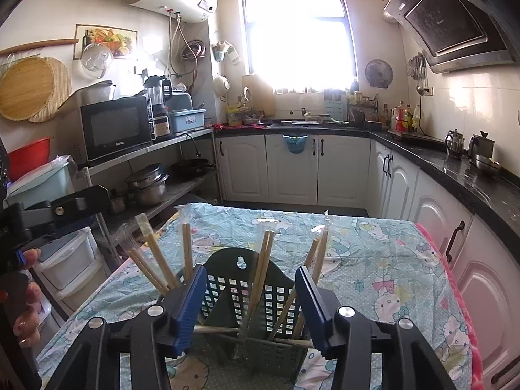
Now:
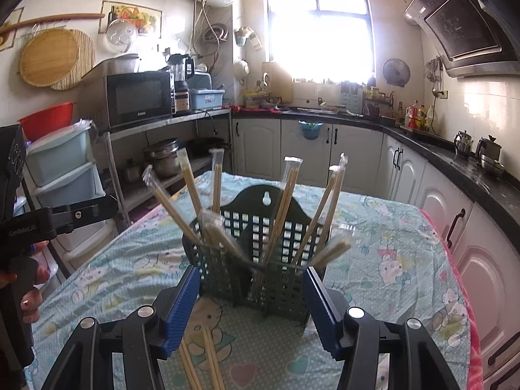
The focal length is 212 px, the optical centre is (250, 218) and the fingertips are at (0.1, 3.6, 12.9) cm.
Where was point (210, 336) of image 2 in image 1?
out of view
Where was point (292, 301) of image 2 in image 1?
[280, 357]
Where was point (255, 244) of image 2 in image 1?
[236, 304]
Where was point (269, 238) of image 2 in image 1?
[250, 300]
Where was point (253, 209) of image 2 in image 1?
[228, 273]
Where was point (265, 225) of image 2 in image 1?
[243, 287]
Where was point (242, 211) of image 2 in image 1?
[217, 274]
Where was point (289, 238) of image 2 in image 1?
[271, 299]
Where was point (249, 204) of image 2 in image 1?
[224, 267]
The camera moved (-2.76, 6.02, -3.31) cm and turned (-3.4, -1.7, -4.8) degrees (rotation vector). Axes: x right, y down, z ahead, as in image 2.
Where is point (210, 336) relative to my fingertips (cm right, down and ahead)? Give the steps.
Same point in image 1: out of view, so can't triangulate
Estimated depth ≈ 24.8 cm
Right of the camera ≈ -5.4 cm
Down from the camera ≈ 15.9 cm
Offset = (right, down, depth) - fingertips = (-5.4, 15.9, 24.8) - (0.1, 3.6, 12.9) = (-5.5, 12.3, 11.9) cm
Would the fingertips close on that exact spot? no
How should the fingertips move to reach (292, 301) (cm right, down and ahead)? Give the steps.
Same point in image 1: (280, 357)
Lens distortion: too large to triangulate
Estimated depth ≈ 24.8 cm
Right of the camera ≈ 5.2 cm
Down from the camera ≈ 10.5 cm
Offset = (right, down, depth) - fingertips = (5.2, 10.5, 24.8) - (0.1, 3.6, 12.9) = (5.1, 6.9, 11.9) cm
Would the fingertips close on that exact spot? no
